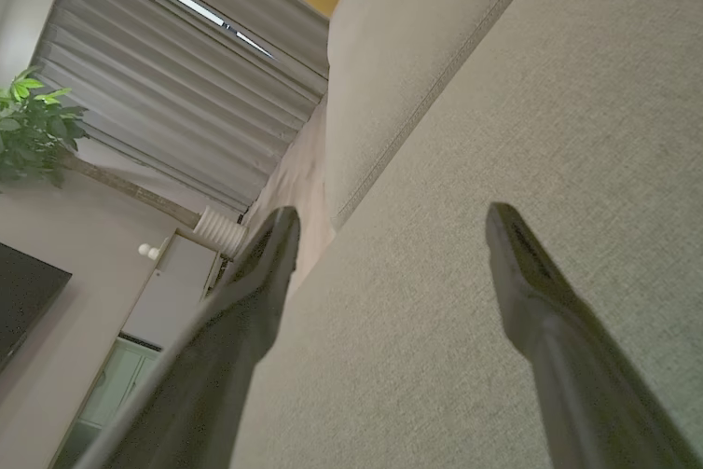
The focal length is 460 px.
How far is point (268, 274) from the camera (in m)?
0.09
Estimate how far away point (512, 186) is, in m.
0.25
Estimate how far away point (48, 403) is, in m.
2.17
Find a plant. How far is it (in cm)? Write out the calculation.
Location: (22, 128)
Endpoints: (16, 77), (26, 177)
Size in pixels = √((26 - 16)² + (177 - 77)²) = 100 px
Physical size ≈ 68.2 cm
Distance = focal length · physical size / size in pixels = 460 · 68.2 / 100 = 313.7 cm
